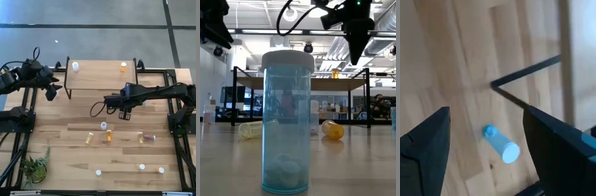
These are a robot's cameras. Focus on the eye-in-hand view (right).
Input: Let me know the depth of the blue bottle @ x=499, y=143. Report lengths in centimetres. Digits only.
Output: 28.0
Input: The blue bottle @ x=499, y=143 — how wide is it in reality? Report lengths in centimetres. Digits only.
Output: 2.4
Input: Can u tell how long the blue bottle @ x=499, y=143 is
Report lengths in centimetres. Digits only.
Output: 6.7
